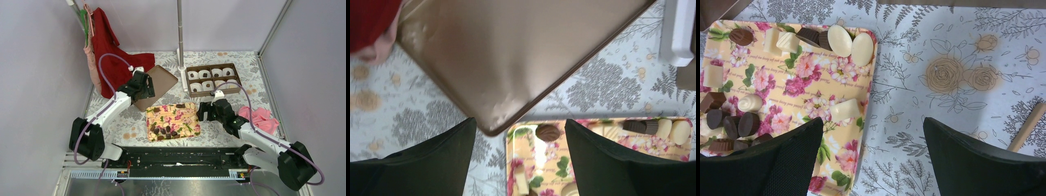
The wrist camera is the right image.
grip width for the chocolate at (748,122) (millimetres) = 27
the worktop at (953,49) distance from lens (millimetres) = 200
